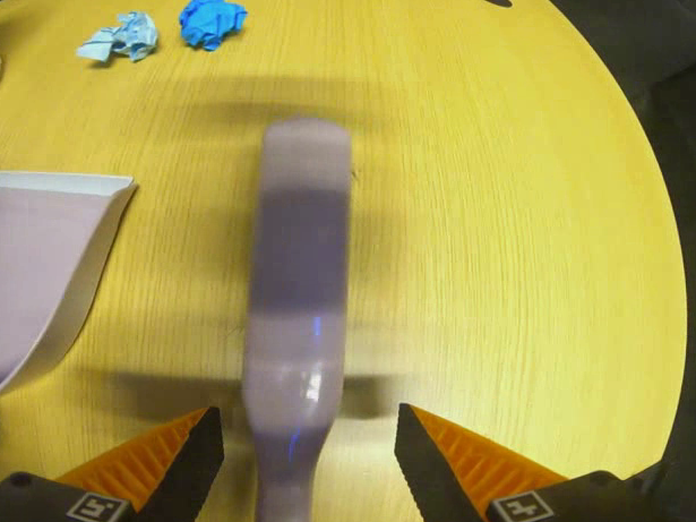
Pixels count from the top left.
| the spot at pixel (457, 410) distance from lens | 17.1 centimetres |
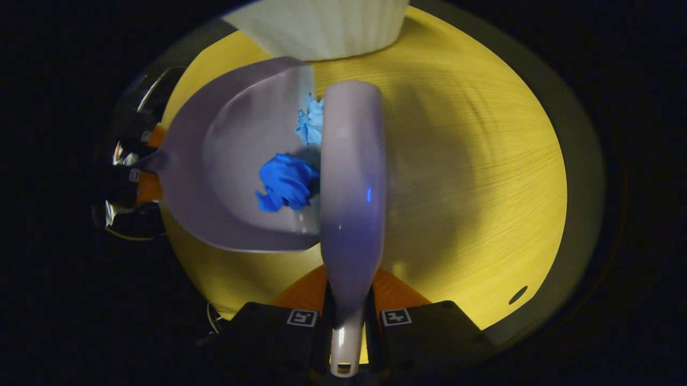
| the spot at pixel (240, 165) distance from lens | 15.3 centimetres |
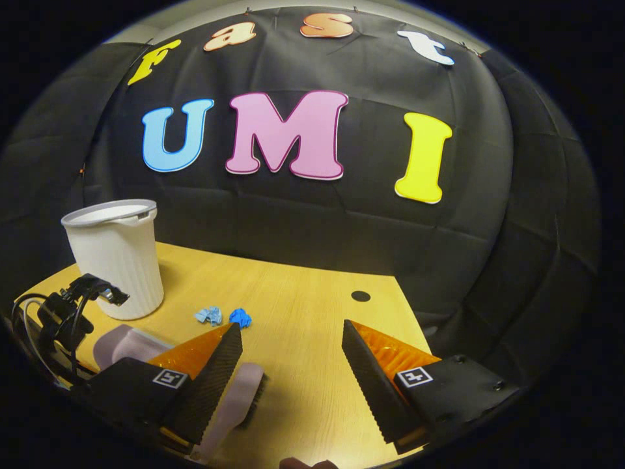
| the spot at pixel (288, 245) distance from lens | 61.5 centimetres |
